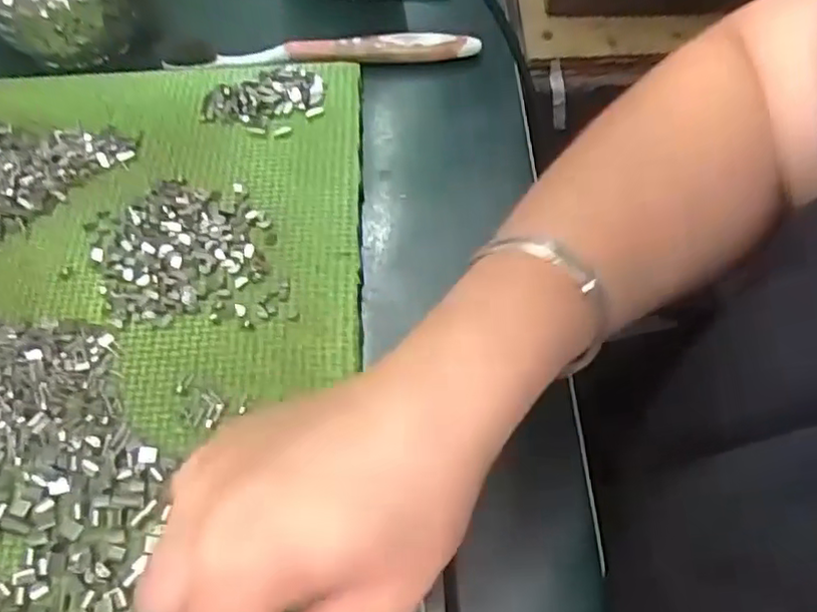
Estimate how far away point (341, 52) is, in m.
0.38
